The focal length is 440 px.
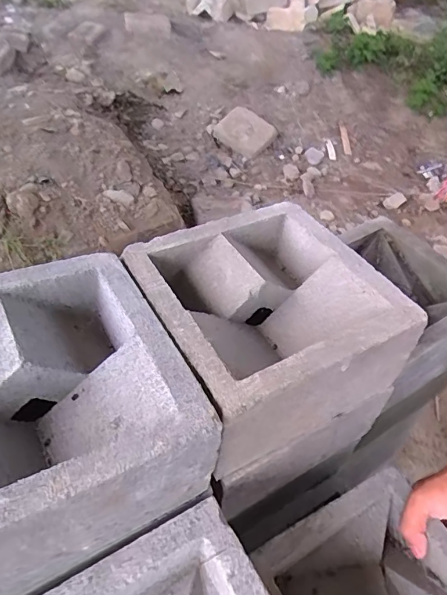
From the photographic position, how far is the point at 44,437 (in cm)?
32.6

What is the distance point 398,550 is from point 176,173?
1.39 meters

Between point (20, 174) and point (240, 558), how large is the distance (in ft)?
3.23

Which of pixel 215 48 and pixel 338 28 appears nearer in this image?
pixel 215 48

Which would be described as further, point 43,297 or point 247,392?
point 43,297

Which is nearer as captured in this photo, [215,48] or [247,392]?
[247,392]

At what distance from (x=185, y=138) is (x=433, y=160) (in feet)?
3.37

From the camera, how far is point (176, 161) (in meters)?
1.63

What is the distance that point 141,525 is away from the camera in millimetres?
321

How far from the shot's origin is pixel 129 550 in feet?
1.03

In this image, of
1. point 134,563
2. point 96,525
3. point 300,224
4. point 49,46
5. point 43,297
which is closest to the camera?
point 96,525

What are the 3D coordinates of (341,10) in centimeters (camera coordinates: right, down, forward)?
(59.1, -144.4, 222.8)

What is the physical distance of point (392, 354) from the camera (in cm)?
38.4

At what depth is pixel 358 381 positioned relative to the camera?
0.38 meters

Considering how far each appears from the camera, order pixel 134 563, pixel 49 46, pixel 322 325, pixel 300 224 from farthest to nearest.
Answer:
pixel 49 46, pixel 300 224, pixel 322 325, pixel 134 563

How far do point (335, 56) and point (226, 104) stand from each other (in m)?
0.61

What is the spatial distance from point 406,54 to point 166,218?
156.7 cm

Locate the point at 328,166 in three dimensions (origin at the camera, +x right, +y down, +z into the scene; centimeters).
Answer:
(42.5, -53.3, 179.6)

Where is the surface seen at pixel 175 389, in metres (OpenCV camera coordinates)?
(-0.032, 0.062, 0.299)

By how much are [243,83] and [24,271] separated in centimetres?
186.9

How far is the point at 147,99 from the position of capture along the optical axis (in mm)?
1708

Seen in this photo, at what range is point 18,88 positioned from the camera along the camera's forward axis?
53.29 inches

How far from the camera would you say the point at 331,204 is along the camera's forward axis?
1613 millimetres
